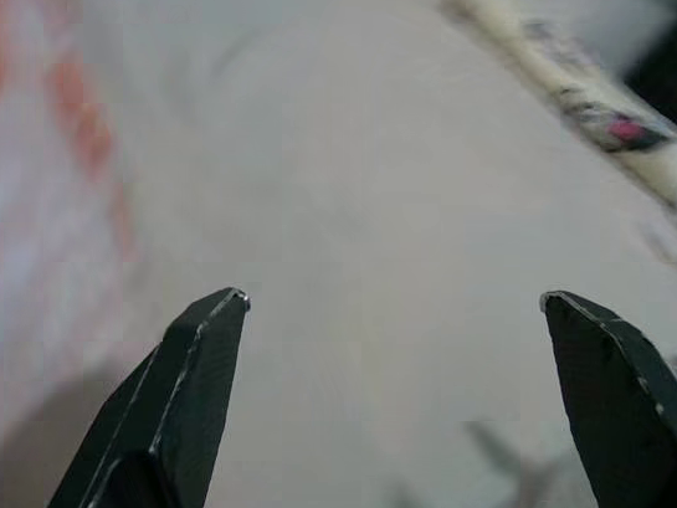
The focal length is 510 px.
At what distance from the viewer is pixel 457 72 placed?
78.7 centimetres

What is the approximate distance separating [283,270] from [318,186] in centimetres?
9.5

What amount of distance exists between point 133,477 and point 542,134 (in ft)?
2.736

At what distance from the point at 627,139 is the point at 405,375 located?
851 mm

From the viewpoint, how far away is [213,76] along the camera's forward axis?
1.307 feet

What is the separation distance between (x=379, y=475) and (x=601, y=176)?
0.738 meters

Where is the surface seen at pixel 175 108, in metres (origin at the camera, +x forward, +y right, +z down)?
(0.346, -0.111, -0.099)

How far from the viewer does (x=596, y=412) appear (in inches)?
3.40

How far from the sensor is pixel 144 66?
0.359 metres

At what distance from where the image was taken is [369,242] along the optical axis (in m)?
0.357

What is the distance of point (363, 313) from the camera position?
307 mm

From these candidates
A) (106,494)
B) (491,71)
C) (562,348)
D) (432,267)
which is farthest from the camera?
(491,71)

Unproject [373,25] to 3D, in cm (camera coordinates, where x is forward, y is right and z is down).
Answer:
(74.4, 5.2, -34.4)

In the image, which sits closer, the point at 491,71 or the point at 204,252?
the point at 204,252

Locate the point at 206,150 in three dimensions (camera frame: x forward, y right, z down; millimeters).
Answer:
(335, -87, -68)

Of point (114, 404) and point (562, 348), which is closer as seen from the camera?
point (114, 404)

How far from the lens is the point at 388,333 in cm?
30.6

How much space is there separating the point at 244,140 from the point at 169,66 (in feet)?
0.272

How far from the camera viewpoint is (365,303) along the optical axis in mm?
314

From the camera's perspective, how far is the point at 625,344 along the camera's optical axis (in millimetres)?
83

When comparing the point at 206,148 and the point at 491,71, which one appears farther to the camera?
the point at 491,71

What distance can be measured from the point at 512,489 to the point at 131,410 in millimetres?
265

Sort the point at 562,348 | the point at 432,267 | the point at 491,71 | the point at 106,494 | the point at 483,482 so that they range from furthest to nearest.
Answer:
the point at 491,71 > the point at 432,267 > the point at 483,482 > the point at 562,348 > the point at 106,494
